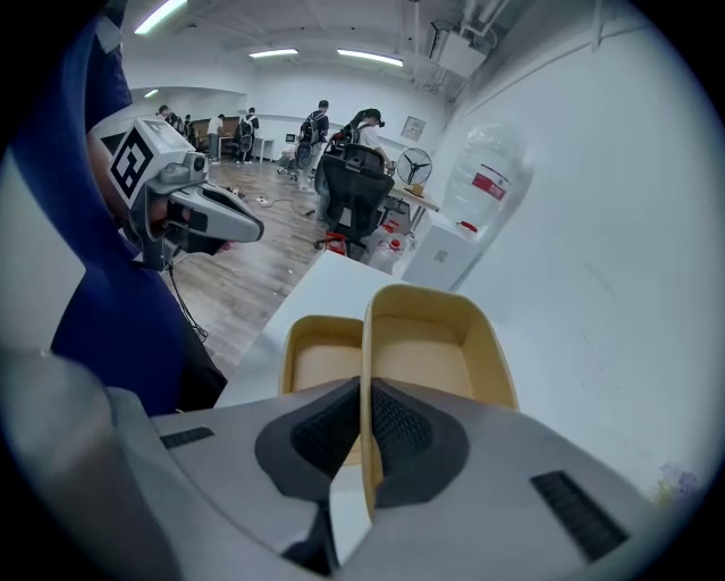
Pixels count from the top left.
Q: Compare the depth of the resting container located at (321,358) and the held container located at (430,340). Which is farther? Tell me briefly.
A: The resting container is more distant.
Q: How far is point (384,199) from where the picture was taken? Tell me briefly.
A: Close to 1156 mm.
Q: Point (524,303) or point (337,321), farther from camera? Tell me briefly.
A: My answer is point (524,303).
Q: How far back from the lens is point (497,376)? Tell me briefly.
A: Depth: 117 mm.
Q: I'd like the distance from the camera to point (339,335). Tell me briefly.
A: Around 242 mm.
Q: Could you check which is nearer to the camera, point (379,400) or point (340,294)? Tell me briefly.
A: Point (379,400), by the look of it.
